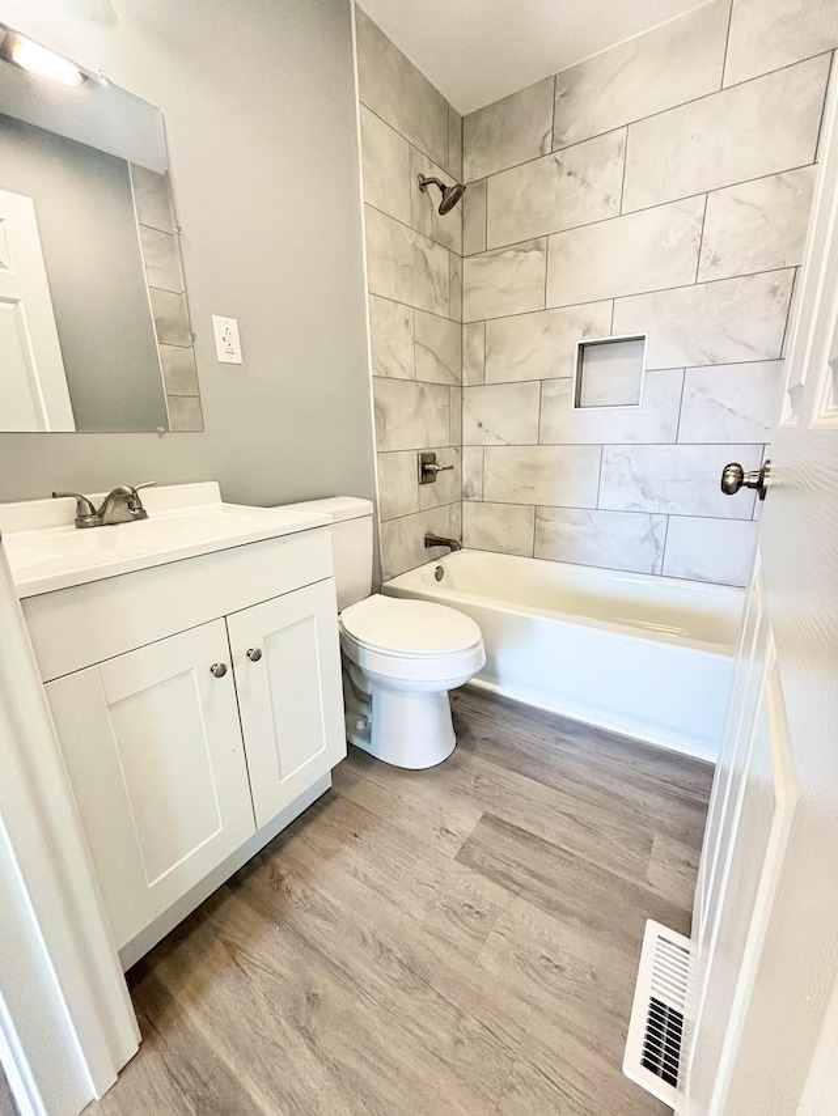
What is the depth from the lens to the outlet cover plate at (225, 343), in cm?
137.8
